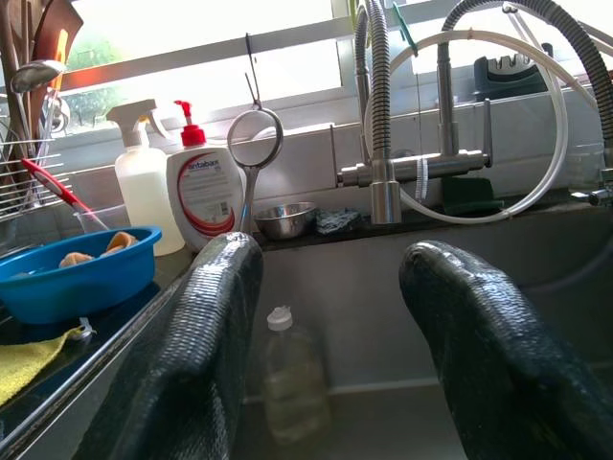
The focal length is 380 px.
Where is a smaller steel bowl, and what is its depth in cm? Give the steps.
Location: (288, 220)
Opposite edges: (258, 227), (315, 216)
Span in pixels = sqrt((315 - 258)^2 + (227 - 216)^2) = 58 px
True span: about 7.5 cm
Distance = focal length * true span / span in pixels = 380 * 7.5 / 58 = 49.1 cm
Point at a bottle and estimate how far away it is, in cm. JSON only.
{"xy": [141, 167], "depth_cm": 50.0}
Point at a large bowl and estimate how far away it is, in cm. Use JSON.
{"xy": [41, 292], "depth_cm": 32.3}
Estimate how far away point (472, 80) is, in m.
0.552
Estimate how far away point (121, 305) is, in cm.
36.7
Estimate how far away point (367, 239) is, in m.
0.486
